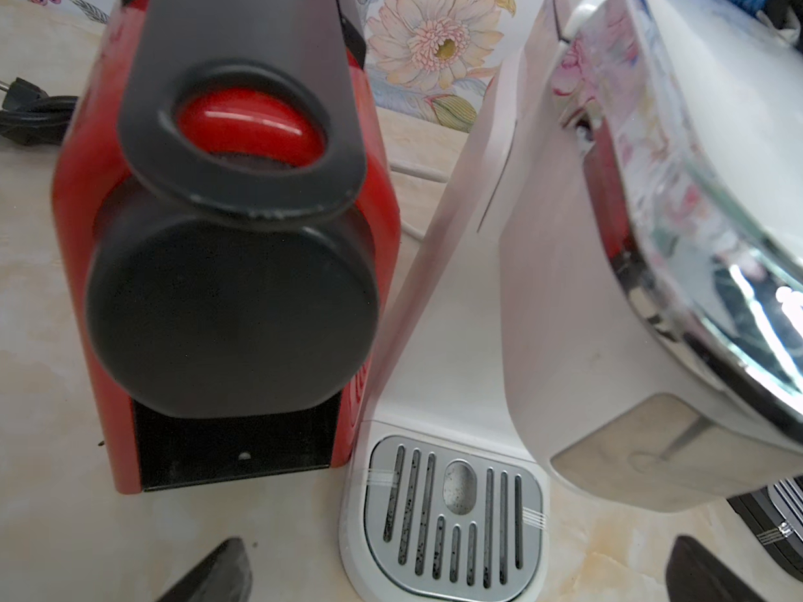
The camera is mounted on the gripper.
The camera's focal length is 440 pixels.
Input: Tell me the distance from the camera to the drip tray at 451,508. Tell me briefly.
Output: About 24.0 centimetres.
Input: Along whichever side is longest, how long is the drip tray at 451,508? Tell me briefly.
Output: I'd say 9.9 centimetres.
